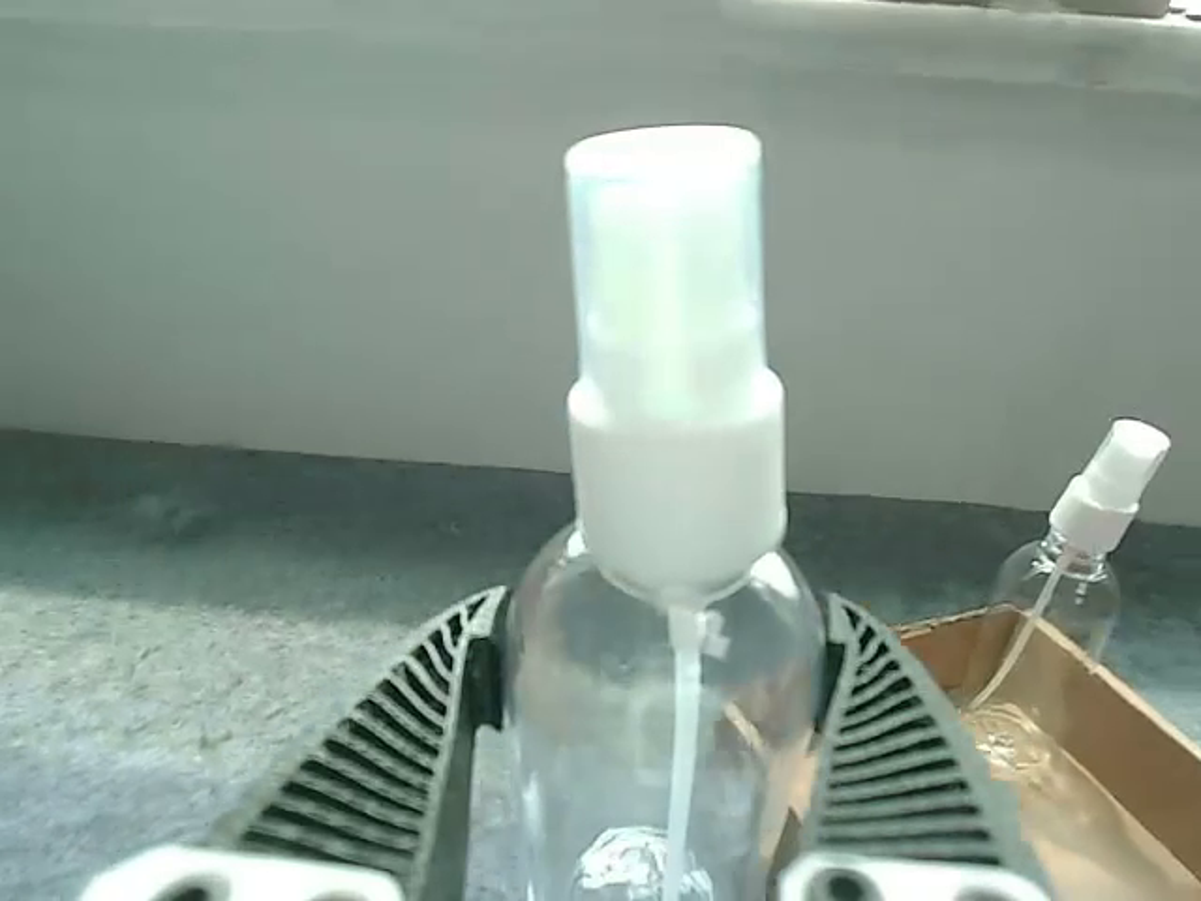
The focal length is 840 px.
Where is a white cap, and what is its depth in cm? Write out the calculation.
Location: (1094, 511)
Edge pixels: (1072, 547), (1148, 424)
Span in the image = √((1148 - 1072)² + (547 - 424)²) = 145 px
Physical span ≈ 4.8 cm
Distance from the camera = focal length · physical span / span in the image = 840 · 4.8 / 145 = 27.8 cm
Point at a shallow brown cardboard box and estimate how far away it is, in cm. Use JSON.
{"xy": [1119, 740], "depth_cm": 32.9}
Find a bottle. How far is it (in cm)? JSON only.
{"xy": [1057, 580], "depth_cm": 30.5}
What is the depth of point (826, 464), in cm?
51.9
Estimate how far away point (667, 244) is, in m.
0.08
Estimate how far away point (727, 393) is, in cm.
8.8
